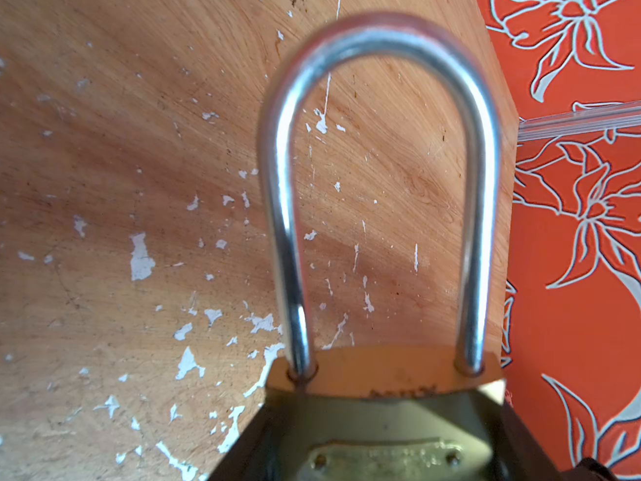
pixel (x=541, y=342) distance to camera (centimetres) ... 60.2
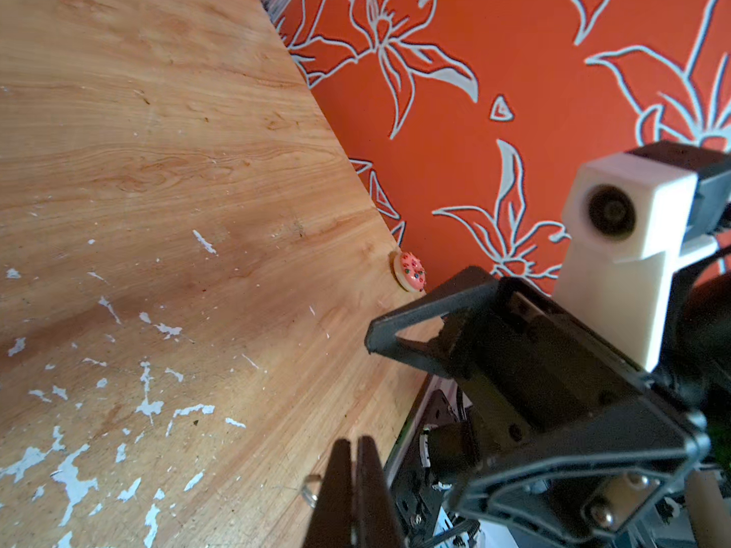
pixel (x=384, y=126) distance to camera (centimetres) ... 67.5
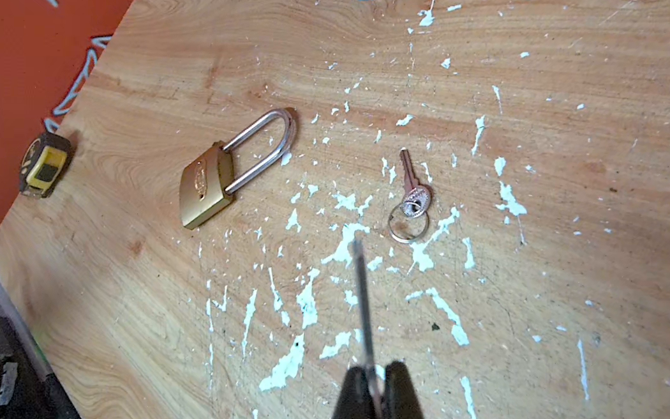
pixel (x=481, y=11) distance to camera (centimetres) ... 25.9
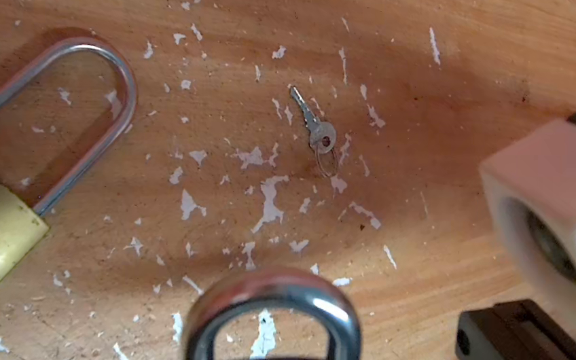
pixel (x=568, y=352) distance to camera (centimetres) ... 14.6
